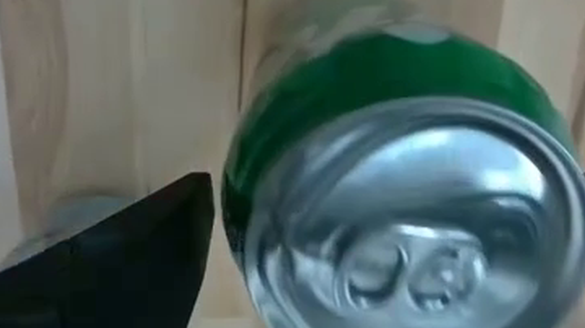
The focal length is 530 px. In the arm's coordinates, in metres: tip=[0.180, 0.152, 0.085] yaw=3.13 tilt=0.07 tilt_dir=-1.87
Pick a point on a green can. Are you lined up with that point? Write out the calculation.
Green can: pixel (403, 215)
Where the gripper would land: (406, 203)
Gap right in the picture ≈ -0.004 m
Gap up in the picture ≈ 0.013 m (measured in the arm's xy plane; from this camera angle, the point appears below the landing spot)
Picture right, in the arm's axes = (cos(yaw), sin(yaw)) = (cos(3.13), sin(3.13)) = (-1.000, 0.012)
Picture up, in the arm's axes = (-sin(yaw), cos(yaw)) = (-0.012, -1.000)
Move = gap right × picture right + gap up × picture up = -0.004 × (-1.000, 0.012) + 0.013 × (-0.012, -1.000) = (0.004, -0.013) m
New position = tip + move = (0.180, 0.152) + (0.004, -0.013) = (0.184, 0.139) m
Distance to move = √(0.004² + (-0.013)²) = 0.014 m
Lined up (within 0.02 m)? 0.014 < 0.02, so yes
